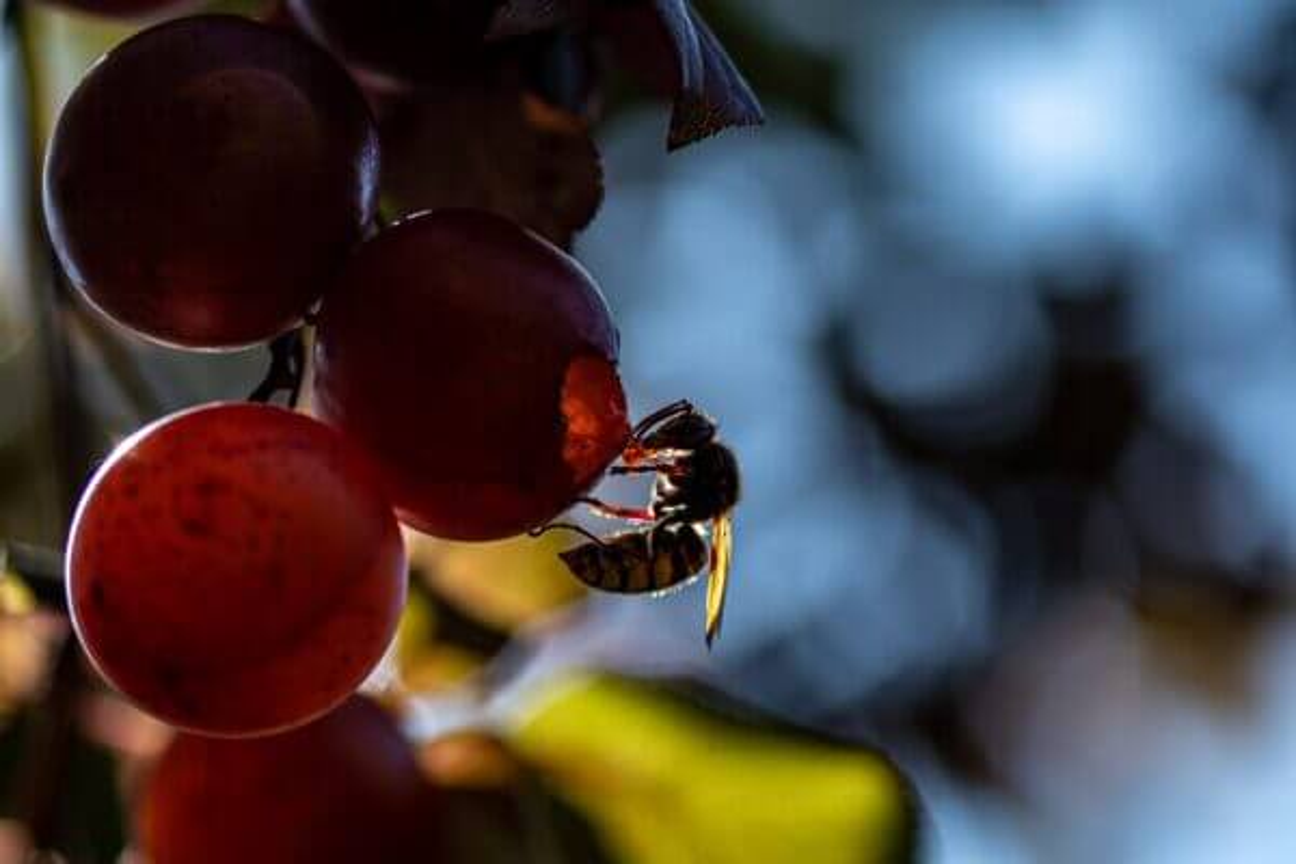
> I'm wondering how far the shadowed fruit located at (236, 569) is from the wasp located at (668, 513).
Just about 41mm.
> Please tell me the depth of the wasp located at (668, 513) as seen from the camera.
That's 200mm.
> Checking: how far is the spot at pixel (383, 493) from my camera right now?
The depth is 170mm.
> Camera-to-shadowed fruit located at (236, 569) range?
The shadowed fruit located at (236, 569) sits about 166mm away.
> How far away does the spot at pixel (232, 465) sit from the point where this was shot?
167mm from the camera.
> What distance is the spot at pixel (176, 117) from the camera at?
170mm, roughly.
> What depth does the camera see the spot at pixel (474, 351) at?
Roughly 168mm.
